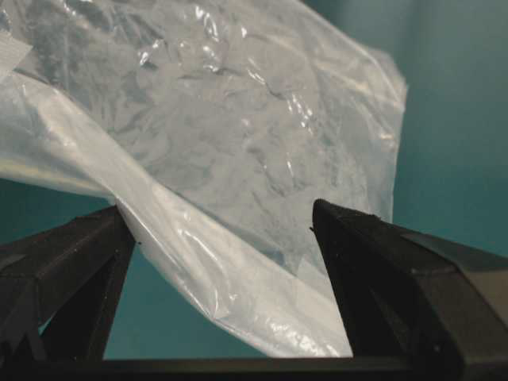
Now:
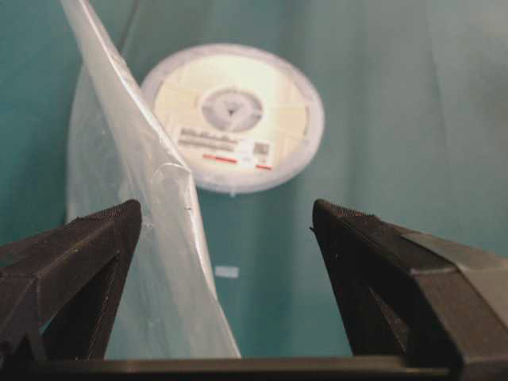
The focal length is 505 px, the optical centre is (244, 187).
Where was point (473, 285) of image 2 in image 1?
on the gripper
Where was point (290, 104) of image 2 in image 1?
out of view
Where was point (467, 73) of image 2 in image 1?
out of view
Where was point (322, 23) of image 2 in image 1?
out of view
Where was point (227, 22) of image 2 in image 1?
out of view
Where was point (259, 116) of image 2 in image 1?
out of view
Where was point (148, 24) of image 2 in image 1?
out of view
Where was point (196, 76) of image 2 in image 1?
out of view
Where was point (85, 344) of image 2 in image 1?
on the gripper
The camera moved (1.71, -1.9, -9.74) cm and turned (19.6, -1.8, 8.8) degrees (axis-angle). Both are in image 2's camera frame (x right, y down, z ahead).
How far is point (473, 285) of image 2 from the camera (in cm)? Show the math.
Same point in image 1: it moves with the camera, so can't triangulate
Depth by eye ≈ 8.2 cm
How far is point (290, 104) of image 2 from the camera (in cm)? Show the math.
Same point in image 1: out of view, so can't triangulate
Depth by eye ≈ 46.1 cm
